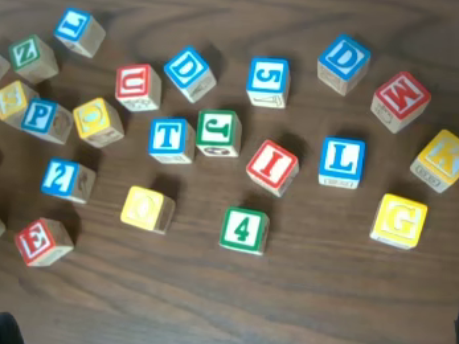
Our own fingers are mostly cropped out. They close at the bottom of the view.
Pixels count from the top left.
how far forward along the gripper's axis is the block near 446,158 relative to the finger tips
Give it in meters.
0.210 m
By how much, and which way, is the block near 446,158 off to the side of the gripper, in meters?
right 0.154 m
